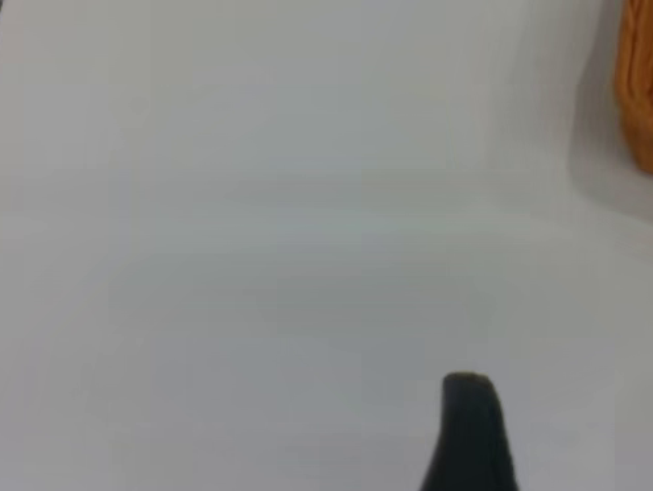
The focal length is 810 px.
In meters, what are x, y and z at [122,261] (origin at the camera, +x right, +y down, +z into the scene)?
(-0.139, 0.011, 0.561)

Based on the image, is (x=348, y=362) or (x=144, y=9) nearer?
(x=348, y=362)

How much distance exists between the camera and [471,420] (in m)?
0.107

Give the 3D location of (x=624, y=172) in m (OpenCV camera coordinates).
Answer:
(0.215, -0.053, 0.574)

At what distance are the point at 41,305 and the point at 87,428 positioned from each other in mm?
92

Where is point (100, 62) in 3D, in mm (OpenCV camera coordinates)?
(-174, -141, 638)

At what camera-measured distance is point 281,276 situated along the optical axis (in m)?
0.551

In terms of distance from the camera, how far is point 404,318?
0.533 meters

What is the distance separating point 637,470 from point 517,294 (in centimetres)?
13.0

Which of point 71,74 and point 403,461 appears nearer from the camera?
point 403,461

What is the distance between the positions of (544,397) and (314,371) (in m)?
0.146

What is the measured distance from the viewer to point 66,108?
62.0cm

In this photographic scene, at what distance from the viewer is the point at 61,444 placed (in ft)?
1.667

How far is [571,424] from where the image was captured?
498 mm

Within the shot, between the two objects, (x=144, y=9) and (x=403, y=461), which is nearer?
(x=403, y=461)

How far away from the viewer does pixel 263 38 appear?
2.107 feet

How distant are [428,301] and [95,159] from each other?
0.263 m

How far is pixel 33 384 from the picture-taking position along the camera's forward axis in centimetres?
52.5

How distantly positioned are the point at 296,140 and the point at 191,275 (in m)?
0.127

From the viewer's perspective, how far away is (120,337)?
537mm

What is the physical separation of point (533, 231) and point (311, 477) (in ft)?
0.734
